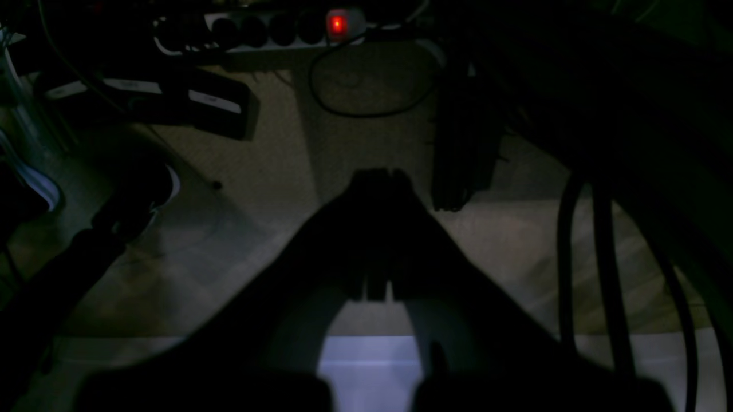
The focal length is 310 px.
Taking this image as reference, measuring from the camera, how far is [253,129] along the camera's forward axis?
0.674m

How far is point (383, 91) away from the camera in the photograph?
617mm

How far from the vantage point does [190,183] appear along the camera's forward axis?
30.32 inches

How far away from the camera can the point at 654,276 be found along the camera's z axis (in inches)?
40.36

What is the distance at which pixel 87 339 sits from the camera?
1.207m

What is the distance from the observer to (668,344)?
3.921 feet

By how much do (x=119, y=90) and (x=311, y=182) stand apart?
1.296ft

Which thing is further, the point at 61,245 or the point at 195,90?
the point at 61,245

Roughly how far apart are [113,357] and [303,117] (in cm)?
125.5

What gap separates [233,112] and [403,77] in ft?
1.094

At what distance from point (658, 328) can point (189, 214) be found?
172.5 centimetres

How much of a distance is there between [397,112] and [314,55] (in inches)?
7.57

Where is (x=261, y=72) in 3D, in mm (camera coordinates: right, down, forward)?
(-214, -263, 596)

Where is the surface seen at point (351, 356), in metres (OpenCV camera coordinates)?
(-0.078, 0.553, 1.168)

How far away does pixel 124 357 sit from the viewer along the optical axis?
118.5 centimetres

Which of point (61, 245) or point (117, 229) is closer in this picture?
point (117, 229)

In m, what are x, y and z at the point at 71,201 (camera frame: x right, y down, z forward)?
(-0.802, -0.022, 0.817)

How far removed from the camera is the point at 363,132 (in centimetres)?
67.1

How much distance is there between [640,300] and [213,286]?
1.497 m

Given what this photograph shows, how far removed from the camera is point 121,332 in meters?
1.253
